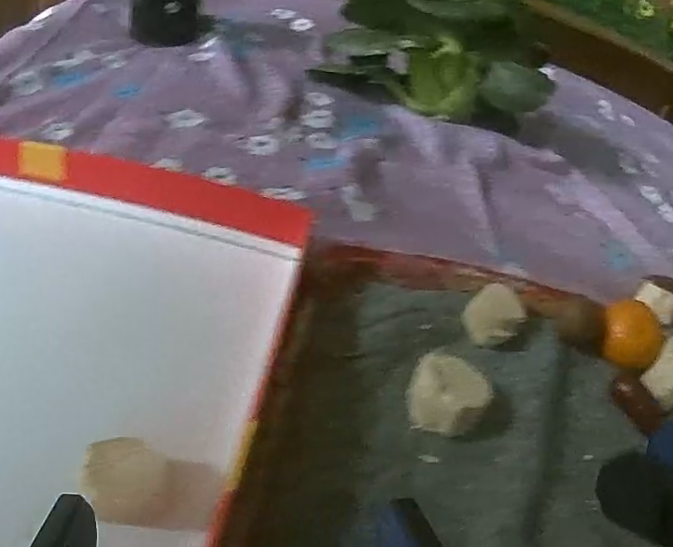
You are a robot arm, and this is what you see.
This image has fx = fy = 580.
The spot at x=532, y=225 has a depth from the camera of 34.6 centimetres.
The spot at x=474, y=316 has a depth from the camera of 24.5 centimetres.
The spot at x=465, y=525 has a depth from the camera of 18.0 centimetres.
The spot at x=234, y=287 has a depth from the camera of 24.3 centimetres.
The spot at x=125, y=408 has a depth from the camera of 18.4 centimetres.
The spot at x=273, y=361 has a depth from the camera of 19.4 centimetres.
